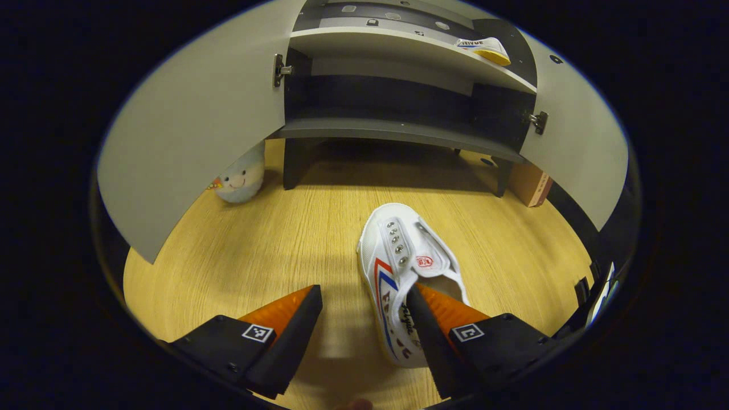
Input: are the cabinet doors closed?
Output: No, both doors are swung open.
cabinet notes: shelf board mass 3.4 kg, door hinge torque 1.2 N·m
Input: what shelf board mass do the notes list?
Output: The shelf board mass is listed as 3.4 kg.
Input: Which is nearer to us in this shot, the small plush toy near (242,179) or pixel (278,176)?
Output: small plush toy near (242,179)
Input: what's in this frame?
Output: A fisheye view of a two-jaw gripper over a white sneaker with red and blue stripes on a wood-grain surface, in front of an open cabinet with another shoe on a shelf.
Input: What's farther from the viewpoint: pixel (356,166) or the dark bottom shelf near (393,131)?
Output: pixel (356,166)
